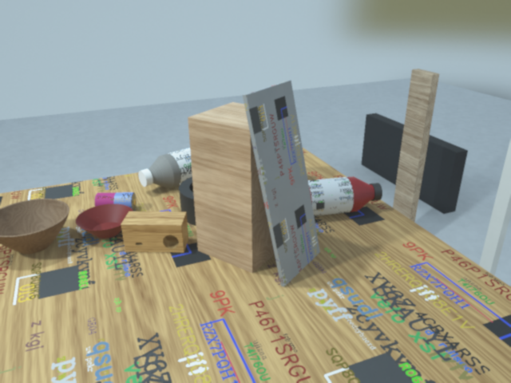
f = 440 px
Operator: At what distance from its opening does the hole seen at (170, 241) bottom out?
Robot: Roughly 1.7 cm
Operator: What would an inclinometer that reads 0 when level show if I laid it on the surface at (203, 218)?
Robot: Roughly 90 degrees
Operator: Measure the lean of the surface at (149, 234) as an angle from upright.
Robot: Roughly 0 degrees
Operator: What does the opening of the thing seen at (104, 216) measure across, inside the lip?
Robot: Roughly 8.3 cm
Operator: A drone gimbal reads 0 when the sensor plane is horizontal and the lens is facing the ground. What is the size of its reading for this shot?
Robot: Roughly 65 degrees
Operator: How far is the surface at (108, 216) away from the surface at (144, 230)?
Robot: Roughly 12.0 cm
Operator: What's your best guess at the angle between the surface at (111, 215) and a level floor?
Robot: Roughly 49 degrees
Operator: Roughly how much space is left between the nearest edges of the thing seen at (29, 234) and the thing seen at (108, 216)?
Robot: Roughly 1.3 cm
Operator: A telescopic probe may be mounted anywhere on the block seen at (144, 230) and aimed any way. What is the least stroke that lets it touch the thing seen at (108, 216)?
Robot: Roughly 0.5 cm
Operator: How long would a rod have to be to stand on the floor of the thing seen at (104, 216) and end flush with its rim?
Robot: Roughly 2.3 cm
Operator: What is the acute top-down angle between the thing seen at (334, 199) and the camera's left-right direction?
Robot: Roughly 11 degrees
